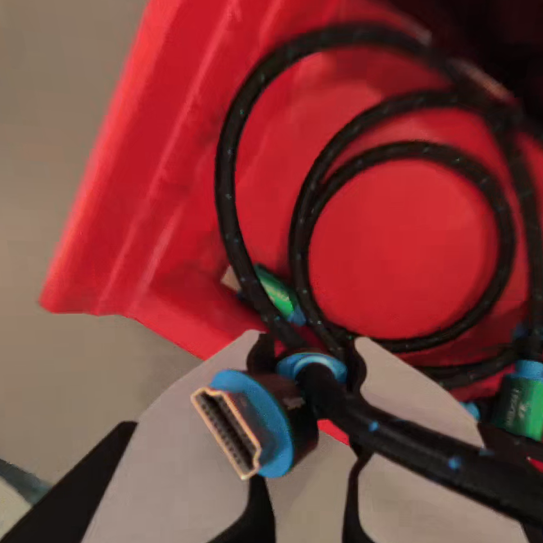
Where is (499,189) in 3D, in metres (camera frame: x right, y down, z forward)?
(0.096, -0.031, 0.193)

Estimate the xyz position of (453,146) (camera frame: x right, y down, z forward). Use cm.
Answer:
(7.9, -5.0, 20.5)

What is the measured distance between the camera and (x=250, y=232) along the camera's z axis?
0.222 meters

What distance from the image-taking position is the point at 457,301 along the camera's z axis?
0.693ft

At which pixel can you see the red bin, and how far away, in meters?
(413, 218), 0.212 meters

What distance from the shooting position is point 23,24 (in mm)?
231

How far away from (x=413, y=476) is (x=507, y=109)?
0.171 m

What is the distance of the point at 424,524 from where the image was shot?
6.3 centimetres

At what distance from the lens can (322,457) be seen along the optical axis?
237mm

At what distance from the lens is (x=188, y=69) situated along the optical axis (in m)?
0.138

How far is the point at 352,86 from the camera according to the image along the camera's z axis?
0.209 metres

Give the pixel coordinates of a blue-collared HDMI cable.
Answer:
(267, 423)

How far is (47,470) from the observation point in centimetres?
26.5
